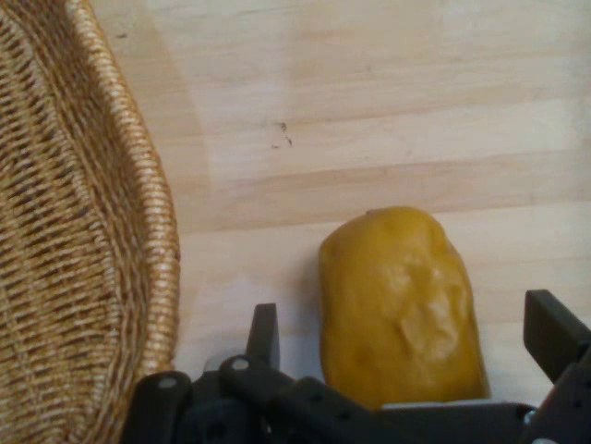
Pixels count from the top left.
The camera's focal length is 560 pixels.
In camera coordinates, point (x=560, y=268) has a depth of two hundred twenty-seven millimetres.
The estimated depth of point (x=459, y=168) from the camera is two hundred forty-one millimetres.
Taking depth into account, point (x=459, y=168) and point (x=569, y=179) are forty-five millimetres apart.
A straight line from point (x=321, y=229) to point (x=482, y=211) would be sixty-eight millimetres long.
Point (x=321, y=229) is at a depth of two hundred thirty-nine millimetres.
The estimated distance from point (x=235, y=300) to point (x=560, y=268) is one hundred thirty-three millimetres.
